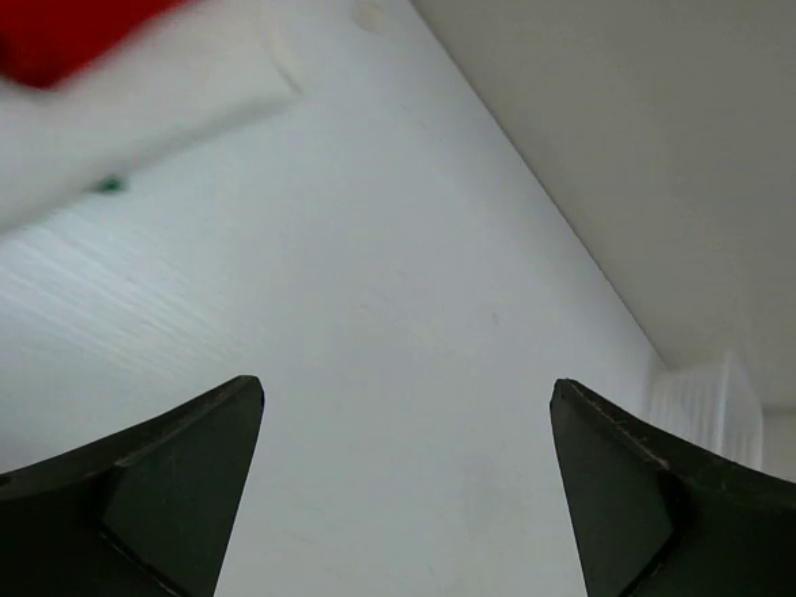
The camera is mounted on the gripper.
For alignment with the white t-shirt seen at (134, 115), what lateral step should the arm take, in m? Format: JSON Count right as positive.
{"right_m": -0.114}
Along the gripper's pointing direction, how far is the fingertip plane from the white t-shirt seen at (134, 115), in m? Format: JSON
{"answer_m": 0.123}
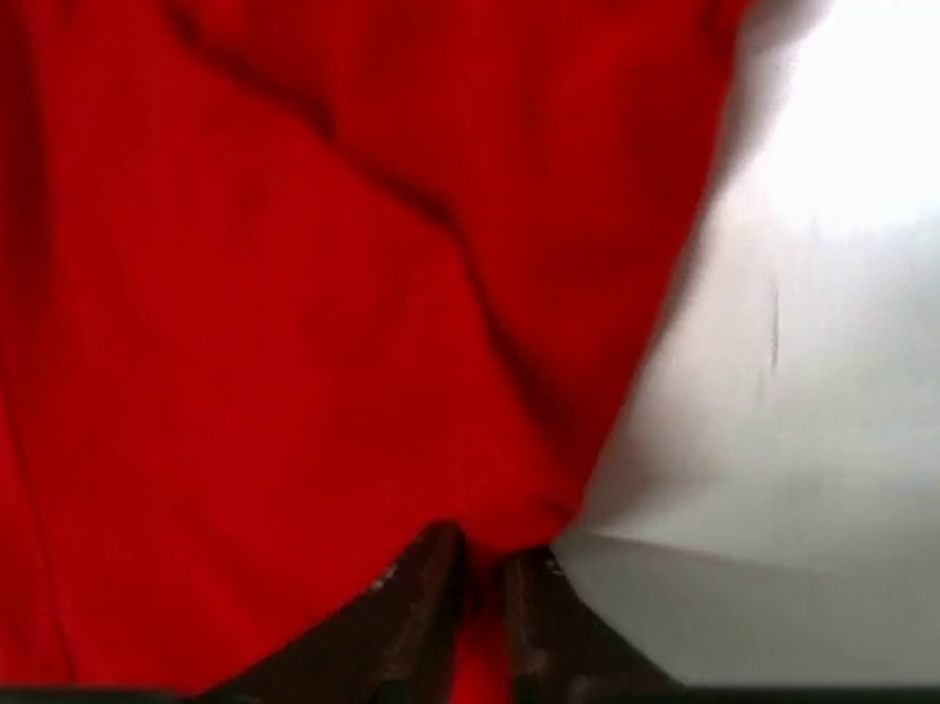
For alignment with the cloth seen at (203, 307), what lateral step should the arm take, in m? Format: JSON Count right as positive.
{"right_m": -0.060}
Along the gripper's pointing direction, how far is the fingertip plane from the cloth seen at (203, 307), in m? Format: JSON
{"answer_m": 0.057}
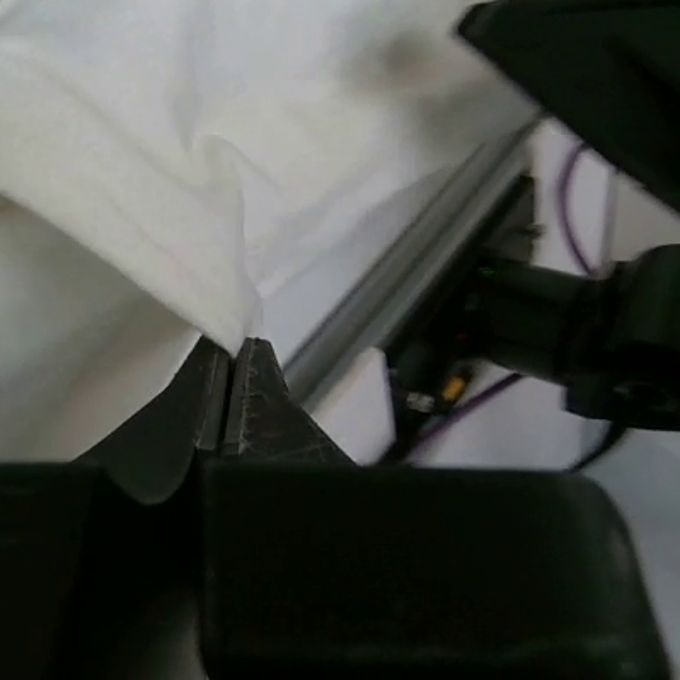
For alignment with the white t-shirt seen at (104, 84), what lateral step should the arm take, in m? Format: JSON Count right as positive.
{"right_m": -0.034}
Along the gripper's pointing direction, how far is the fingertip plane from the white t-shirt seen at (104, 84), in m? Format: JSON
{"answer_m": 0.059}
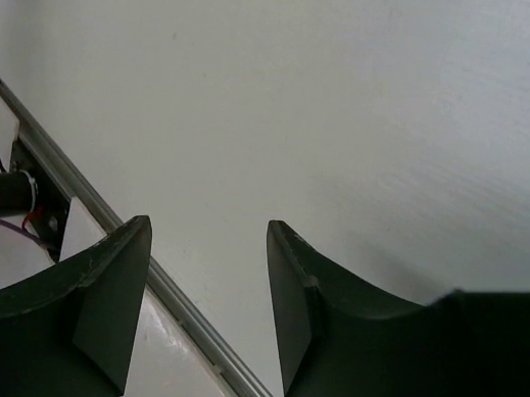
For alignment with the metal rail seen at (164, 288), what lateral step should the arm take, in m? Format: JSON Use signs: + is right.
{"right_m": -0.053}
Along the gripper's pointing direction, how far is the fingertip plane from the metal rail seen at (164, 288), in m? Format: JSON
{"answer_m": 0.088}
